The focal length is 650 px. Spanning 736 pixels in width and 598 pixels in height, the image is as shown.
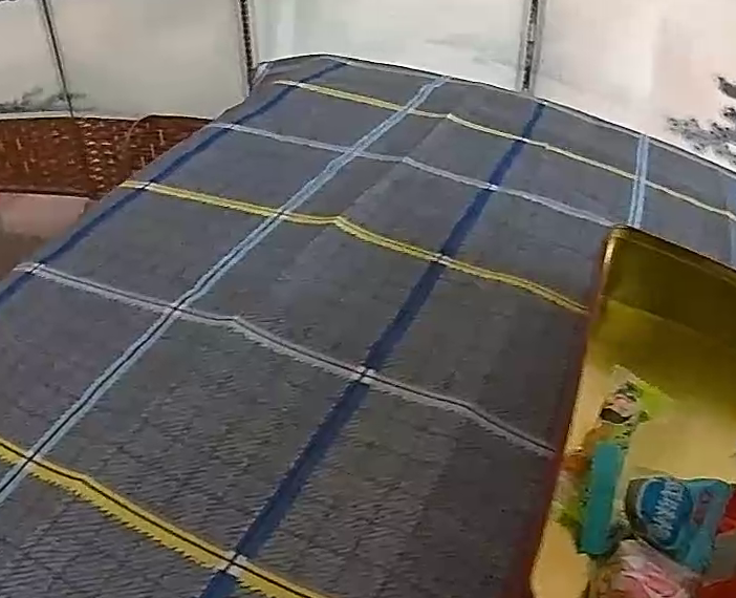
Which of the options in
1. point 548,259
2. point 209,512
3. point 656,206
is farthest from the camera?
point 656,206

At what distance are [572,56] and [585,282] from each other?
785mm

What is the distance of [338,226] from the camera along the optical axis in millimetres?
388

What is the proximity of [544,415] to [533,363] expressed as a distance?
3.4 cm

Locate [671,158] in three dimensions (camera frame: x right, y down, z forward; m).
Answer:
(0.284, -0.146, 0.552)

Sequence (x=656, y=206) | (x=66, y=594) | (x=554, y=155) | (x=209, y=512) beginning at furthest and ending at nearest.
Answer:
(x=554, y=155) > (x=656, y=206) > (x=209, y=512) > (x=66, y=594)

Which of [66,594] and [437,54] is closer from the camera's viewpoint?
[66,594]

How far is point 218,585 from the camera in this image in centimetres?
20.1

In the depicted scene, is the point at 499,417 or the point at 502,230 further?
the point at 502,230

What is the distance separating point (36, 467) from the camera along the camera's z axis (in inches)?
9.18

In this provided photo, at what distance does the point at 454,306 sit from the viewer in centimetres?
33.4

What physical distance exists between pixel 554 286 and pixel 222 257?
0.185m

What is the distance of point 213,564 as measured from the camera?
20.7 cm

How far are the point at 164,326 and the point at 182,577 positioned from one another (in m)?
0.139

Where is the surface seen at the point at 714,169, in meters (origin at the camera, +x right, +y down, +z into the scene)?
(0.335, -0.145, 0.557)

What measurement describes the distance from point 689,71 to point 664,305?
787 millimetres

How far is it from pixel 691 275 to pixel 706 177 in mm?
275

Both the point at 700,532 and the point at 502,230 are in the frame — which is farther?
the point at 502,230

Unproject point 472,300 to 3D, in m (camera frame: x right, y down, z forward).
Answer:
(0.055, -0.001, 0.340)

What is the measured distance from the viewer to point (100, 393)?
10.58 inches

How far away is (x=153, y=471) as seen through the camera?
23.7 cm

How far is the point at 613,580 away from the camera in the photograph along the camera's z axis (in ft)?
0.609

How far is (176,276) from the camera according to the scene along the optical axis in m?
0.340
